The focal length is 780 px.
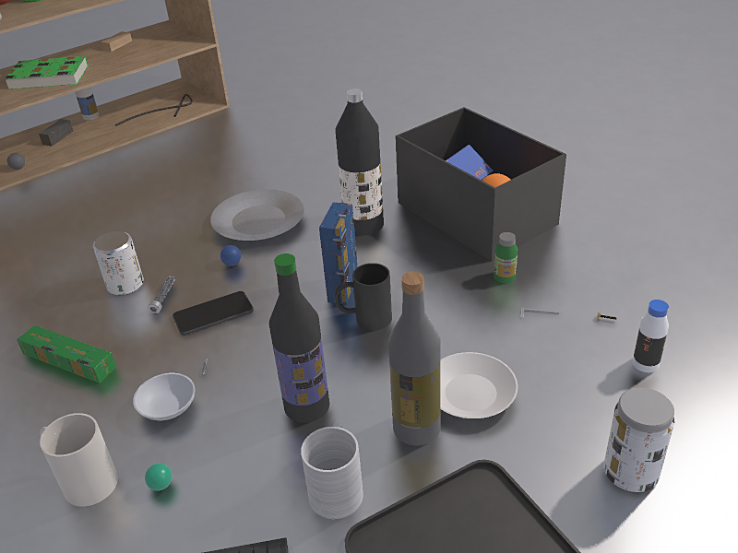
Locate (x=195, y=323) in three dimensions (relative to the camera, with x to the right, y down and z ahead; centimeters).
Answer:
(-32.6, 8.9, 145.6)

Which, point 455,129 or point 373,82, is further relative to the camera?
point 373,82

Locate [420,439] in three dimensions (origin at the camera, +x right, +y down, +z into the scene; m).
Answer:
(0.079, 0.252, 1.198)

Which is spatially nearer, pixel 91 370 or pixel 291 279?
pixel 291 279

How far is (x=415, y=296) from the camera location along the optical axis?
1.055 m

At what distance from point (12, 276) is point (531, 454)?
44.13 inches

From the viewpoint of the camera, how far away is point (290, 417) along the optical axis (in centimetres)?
126.4

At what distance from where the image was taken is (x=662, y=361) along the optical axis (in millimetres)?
1321

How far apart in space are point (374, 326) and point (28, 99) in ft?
3.578

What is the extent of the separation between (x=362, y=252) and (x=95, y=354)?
0.566 metres

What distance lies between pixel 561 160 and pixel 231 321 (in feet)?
2.384

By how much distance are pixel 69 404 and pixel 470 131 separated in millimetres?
1022

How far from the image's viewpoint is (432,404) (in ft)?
3.810

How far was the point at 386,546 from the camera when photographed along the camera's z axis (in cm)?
106.7

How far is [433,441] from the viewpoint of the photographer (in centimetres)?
121.3

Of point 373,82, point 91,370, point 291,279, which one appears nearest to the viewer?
point 291,279

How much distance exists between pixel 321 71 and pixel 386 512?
161.5cm

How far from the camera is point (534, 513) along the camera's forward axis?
3.591 ft

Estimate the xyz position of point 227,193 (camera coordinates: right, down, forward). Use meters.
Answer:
(-0.336, -0.198, 1.843)

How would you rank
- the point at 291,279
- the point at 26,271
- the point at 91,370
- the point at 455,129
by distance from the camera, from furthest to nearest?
the point at 455,129
the point at 26,271
the point at 91,370
the point at 291,279

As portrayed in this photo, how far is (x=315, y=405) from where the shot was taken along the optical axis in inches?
48.86

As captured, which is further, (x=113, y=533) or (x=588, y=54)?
(x=588, y=54)

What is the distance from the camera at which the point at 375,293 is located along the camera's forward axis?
1.374 metres
